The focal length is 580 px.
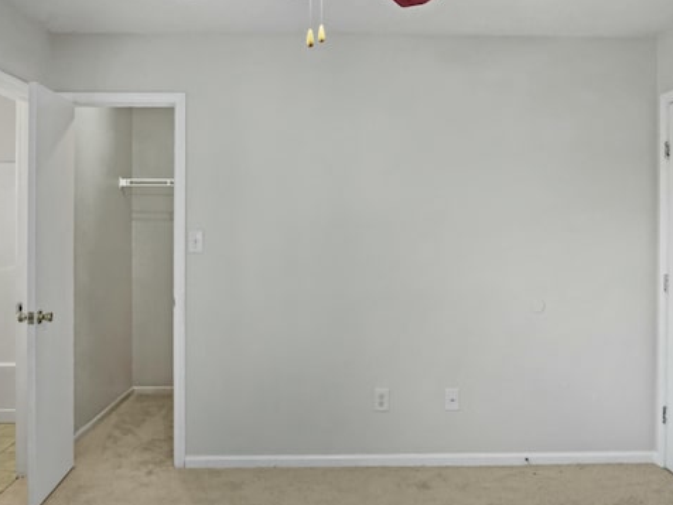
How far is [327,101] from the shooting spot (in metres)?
3.33

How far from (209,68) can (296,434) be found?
214 centimetres

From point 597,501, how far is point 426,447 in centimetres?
91

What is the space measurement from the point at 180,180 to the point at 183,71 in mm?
617

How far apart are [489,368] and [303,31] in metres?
2.19

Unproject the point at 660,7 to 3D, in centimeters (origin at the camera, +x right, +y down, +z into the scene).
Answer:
(161, -121, 287)

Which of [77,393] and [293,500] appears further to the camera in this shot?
[77,393]

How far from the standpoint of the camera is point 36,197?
2.81m

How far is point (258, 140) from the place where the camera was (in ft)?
10.9

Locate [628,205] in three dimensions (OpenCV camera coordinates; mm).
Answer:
(1687, -270, 3354)

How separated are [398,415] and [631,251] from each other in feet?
5.41

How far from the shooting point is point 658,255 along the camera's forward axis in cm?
333

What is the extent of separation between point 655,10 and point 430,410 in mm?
2414

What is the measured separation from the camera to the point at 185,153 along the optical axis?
3314mm

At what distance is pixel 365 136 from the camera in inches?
131

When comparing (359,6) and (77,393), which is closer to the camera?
(359,6)

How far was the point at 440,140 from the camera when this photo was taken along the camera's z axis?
131 inches

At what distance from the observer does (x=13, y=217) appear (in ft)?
13.7

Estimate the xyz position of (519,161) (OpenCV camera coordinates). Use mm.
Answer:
(1053, -520, 3345)

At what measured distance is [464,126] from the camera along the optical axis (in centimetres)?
334
